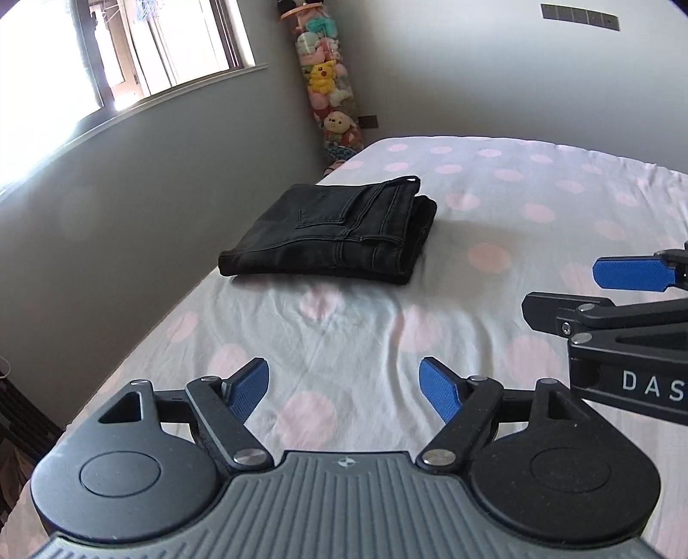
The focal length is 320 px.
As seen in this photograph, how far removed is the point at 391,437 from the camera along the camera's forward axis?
277 millimetres

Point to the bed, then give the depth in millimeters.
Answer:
(494,215), 547 millimeters

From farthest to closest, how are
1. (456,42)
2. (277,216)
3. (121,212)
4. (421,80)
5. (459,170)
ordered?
(421,80)
(456,42)
(121,212)
(459,170)
(277,216)

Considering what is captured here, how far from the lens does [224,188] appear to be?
4.796 feet

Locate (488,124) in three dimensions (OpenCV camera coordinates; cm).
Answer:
(79.1, -90.8, 149.0)

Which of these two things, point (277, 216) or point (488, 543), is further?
point (277, 216)

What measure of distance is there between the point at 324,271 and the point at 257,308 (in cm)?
11.5

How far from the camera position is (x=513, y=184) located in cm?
62.8

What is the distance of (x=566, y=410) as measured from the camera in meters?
0.074

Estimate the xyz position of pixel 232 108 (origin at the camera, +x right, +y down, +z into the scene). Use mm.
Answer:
(-585, -910, 1363)

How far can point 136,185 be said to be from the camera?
3.496 ft

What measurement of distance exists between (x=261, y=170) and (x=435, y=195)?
1.255 m

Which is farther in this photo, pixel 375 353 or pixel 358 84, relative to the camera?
pixel 358 84

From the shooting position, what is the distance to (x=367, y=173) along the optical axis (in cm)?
83.7

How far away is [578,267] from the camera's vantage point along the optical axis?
0.396 meters

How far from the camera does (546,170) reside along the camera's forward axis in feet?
2.171

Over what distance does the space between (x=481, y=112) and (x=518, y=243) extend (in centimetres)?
142.5

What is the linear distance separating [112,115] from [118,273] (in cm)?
67.9
